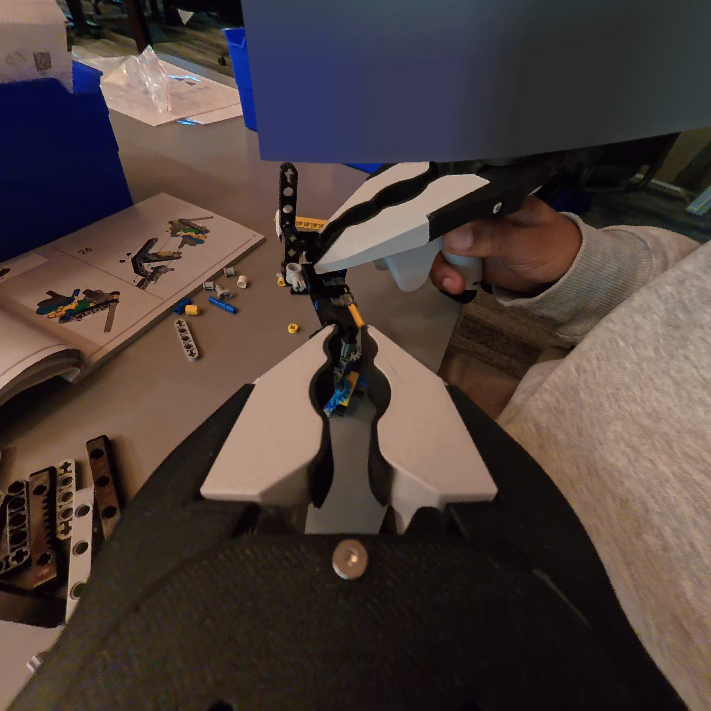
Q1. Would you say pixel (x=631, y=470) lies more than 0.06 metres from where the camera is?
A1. Yes

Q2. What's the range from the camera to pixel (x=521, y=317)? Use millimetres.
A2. 1375

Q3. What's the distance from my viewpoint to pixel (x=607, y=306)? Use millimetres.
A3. 237

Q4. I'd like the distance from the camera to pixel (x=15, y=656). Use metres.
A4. 0.114

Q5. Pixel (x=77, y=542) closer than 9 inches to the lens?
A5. Yes

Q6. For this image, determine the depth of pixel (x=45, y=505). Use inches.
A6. 5.4

